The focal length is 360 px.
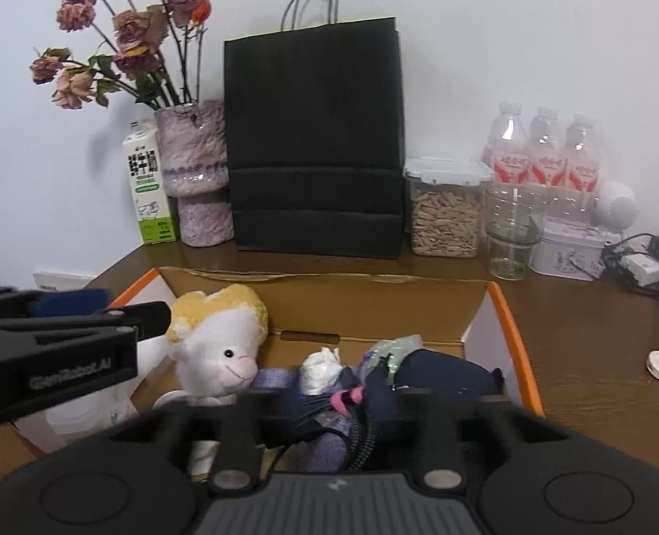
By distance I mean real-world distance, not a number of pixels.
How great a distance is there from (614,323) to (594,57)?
1.343 feet

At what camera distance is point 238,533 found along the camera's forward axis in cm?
4.0

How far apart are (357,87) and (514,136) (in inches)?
9.21

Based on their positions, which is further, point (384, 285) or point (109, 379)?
point (384, 285)

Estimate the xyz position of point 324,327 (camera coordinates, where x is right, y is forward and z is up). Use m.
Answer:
(-0.004, 0.335, -0.056)

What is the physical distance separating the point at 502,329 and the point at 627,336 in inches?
8.69

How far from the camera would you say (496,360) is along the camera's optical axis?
0.227m

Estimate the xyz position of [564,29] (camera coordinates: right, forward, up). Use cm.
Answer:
(35.3, 37.0, 37.6)

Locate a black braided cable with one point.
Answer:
[362, 438]

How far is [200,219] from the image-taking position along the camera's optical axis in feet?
1.831

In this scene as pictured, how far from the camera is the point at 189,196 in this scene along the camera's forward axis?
53.0 centimetres

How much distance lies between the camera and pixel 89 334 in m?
0.100

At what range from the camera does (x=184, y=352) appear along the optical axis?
0.241 meters

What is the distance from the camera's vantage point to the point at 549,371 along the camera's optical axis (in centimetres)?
27.1

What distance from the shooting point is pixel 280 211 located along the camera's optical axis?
512 mm

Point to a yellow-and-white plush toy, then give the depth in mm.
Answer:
[223,341], 250 mm

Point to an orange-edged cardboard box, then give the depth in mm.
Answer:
(507,312), 236 mm

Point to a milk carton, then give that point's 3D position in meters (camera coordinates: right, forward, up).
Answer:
[147,186], at (-0.323, 0.571, 0.147)

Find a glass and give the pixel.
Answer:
(511, 235)

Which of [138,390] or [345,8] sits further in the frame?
[345,8]

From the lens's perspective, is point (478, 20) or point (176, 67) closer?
point (478, 20)

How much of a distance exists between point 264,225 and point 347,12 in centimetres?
36.4

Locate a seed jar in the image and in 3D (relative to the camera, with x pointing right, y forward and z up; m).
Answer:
(445, 211), at (0.152, 0.456, 0.075)
